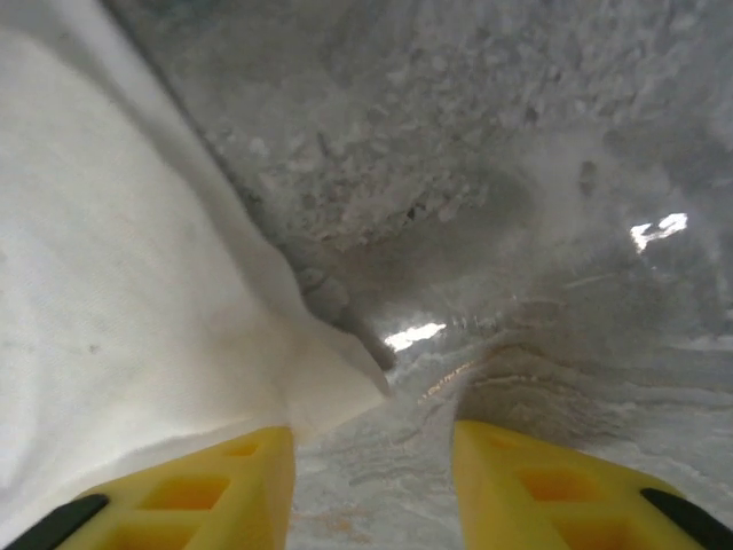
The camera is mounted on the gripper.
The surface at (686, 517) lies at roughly 0.06m from the camera.
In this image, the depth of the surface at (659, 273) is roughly 0.07m.
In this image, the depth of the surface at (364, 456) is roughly 0.10m.
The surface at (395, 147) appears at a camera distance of 0.07m.
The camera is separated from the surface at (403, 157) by 0.07m.
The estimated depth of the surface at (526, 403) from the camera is 0.09m.
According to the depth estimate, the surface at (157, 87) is 0.07m from the camera.
